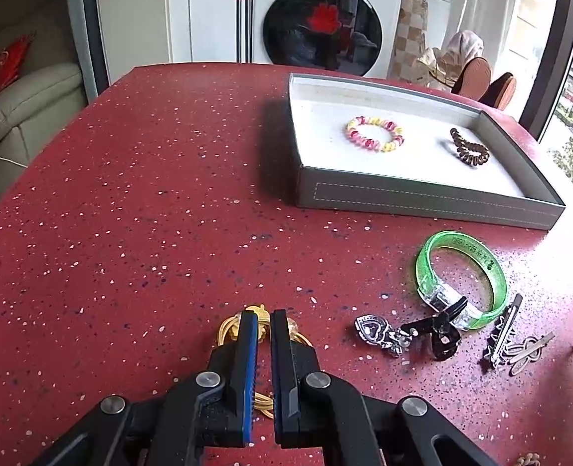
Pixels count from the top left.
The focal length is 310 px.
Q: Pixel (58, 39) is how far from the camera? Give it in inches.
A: That's 33in.
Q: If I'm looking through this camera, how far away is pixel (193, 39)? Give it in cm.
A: I'd say 109cm.
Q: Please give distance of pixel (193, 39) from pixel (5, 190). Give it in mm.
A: Best guess: 958mm.
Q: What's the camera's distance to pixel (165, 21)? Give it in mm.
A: Pixel (165, 21) sits about 780mm away.
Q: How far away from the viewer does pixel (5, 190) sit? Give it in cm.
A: Roughly 70cm.
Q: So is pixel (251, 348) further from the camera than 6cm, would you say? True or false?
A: True
